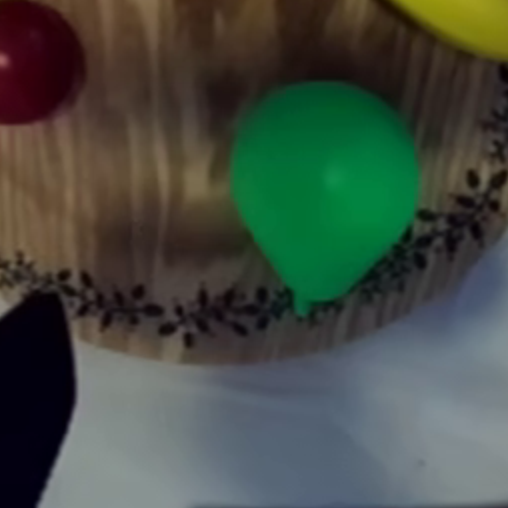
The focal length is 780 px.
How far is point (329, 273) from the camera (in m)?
0.286
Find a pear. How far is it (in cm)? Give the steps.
Pixel: (323, 185)
Edges: (276, 91), (377, 264)
Span in the image = sqrt((377 - 276)^2 + (264 - 91)^2) = 200 px
Actual span: about 7.3 cm
Distance from the camera = focal length * actual span / span in the image = 780 * 7.3 / 200 = 28.5 cm
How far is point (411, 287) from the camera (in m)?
0.326
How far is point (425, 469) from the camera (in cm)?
36.4
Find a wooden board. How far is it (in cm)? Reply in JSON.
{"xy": [149, 95], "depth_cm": 32.0}
